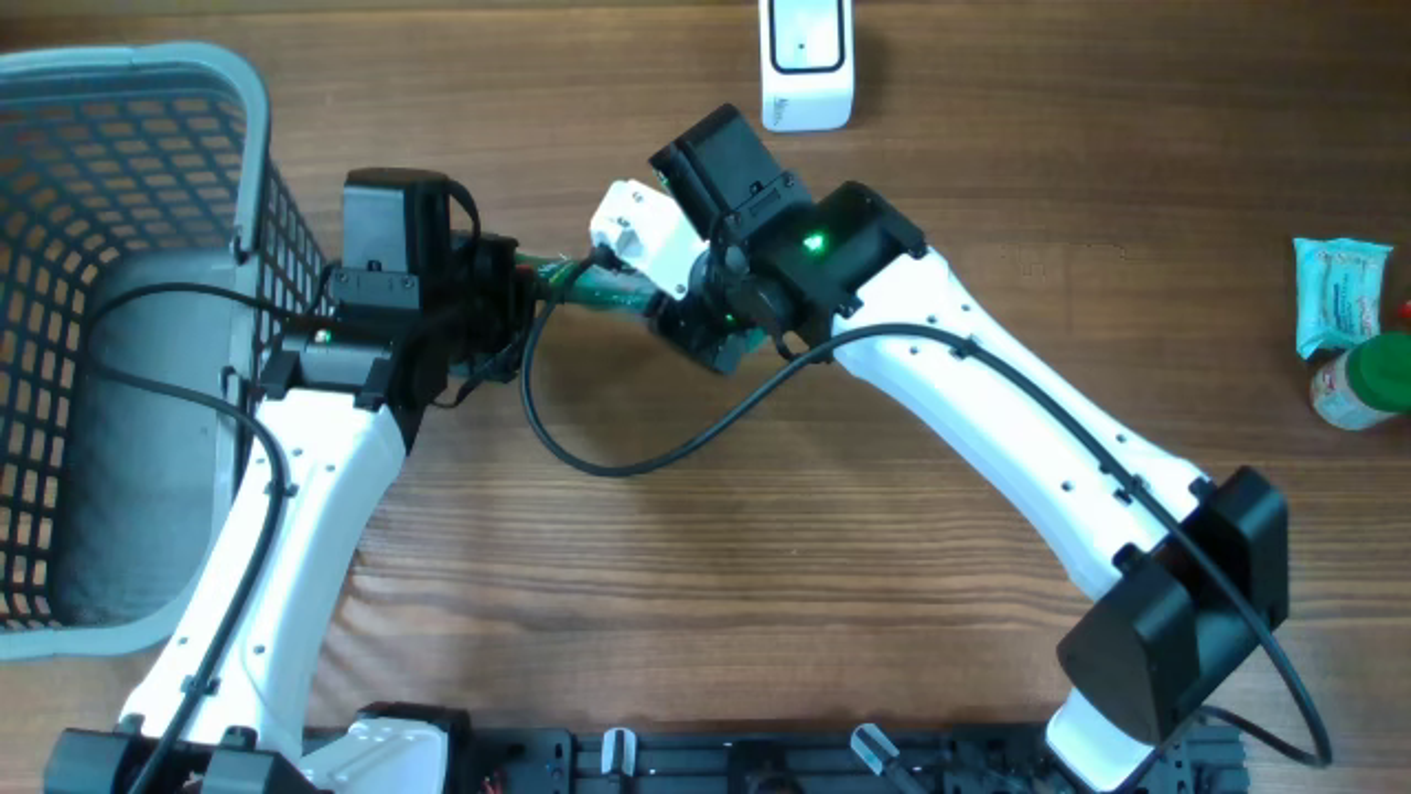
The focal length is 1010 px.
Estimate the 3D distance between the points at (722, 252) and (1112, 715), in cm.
34.0
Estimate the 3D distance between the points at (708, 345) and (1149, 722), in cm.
34.8
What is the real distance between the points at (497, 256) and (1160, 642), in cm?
46.4
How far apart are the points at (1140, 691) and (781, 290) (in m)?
0.248
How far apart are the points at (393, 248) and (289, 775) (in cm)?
28.2
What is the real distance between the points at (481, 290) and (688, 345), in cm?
14.2
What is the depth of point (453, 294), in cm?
63.8
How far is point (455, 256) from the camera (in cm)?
68.7
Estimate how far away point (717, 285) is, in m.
0.625
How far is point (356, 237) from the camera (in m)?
0.561
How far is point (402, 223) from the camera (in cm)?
55.6
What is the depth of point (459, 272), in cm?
67.4
